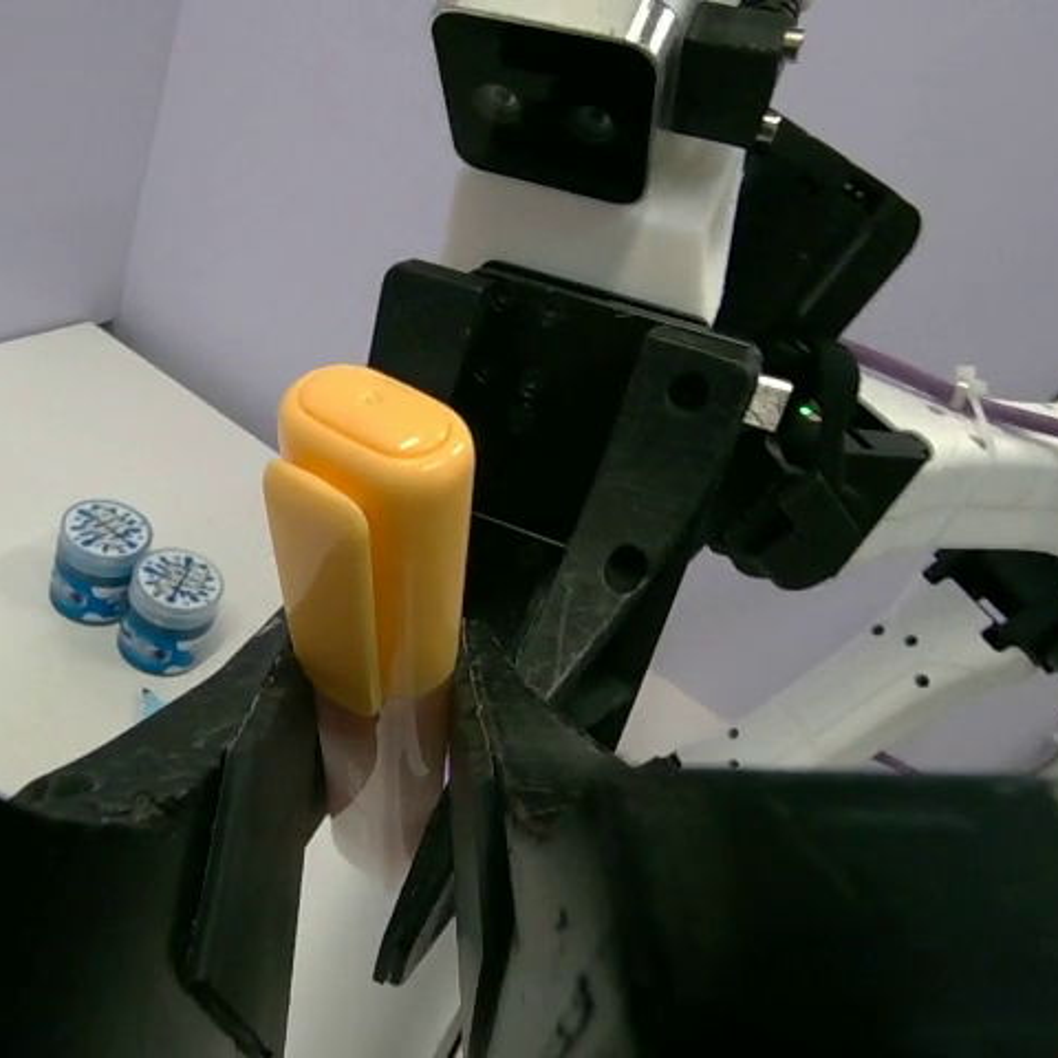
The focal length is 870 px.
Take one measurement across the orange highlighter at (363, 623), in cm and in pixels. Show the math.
Real span ≈ 2.2 cm
Opposite edges: (290, 617), (459, 632)
Apparent span = √((459 − 290)² + (632 − 617)²) = 170 px
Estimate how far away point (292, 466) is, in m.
0.10
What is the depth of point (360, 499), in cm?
9.5
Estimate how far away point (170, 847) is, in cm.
6.1
